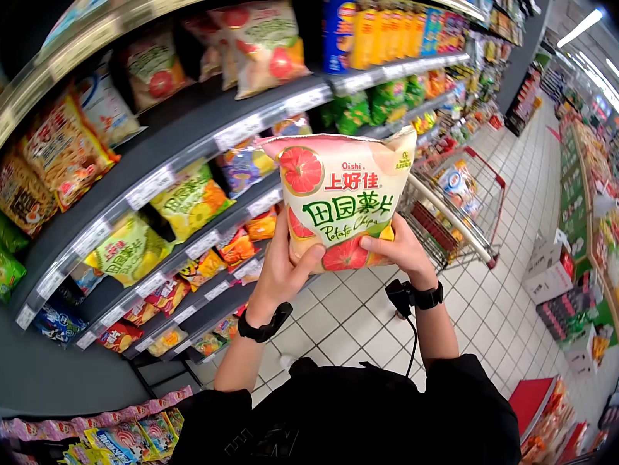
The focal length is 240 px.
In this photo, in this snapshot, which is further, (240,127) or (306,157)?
(240,127)

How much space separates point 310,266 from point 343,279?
135.2 cm

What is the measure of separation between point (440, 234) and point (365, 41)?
0.893 meters

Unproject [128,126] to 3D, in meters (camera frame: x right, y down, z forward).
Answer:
(-0.376, -0.221, 0.357)

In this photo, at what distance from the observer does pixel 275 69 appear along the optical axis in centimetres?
38.2

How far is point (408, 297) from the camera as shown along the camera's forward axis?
14.43 inches

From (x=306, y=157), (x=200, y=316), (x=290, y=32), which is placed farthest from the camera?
(x=200, y=316)

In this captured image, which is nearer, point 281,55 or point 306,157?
point 306,157

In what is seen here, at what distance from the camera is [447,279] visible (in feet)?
5.201

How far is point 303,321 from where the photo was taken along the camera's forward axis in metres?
1.460

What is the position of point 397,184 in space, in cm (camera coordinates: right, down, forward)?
(10.3, -5.5, 26.3)

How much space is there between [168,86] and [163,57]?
80 mm

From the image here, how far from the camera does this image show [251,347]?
343mm

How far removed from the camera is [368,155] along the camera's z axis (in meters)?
0.237

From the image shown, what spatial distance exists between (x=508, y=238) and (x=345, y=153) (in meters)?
2.558

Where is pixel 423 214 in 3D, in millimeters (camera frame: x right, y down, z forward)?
(530, -84, 1027)

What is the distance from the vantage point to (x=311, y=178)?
24.0 centimetres

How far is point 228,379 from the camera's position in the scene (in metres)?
0.341

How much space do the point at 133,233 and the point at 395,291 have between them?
1.602 ft

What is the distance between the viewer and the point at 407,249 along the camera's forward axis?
0.311 metres

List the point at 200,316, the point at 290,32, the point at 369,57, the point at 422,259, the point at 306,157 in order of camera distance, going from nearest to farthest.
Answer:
1. the point at 306,157
2. the point at 422,259
3. the point at 290,32
4. the point at 369,57
5. the point at 200,316

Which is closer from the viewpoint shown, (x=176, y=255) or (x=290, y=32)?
(x=290, y=32)

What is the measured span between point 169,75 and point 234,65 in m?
0.170
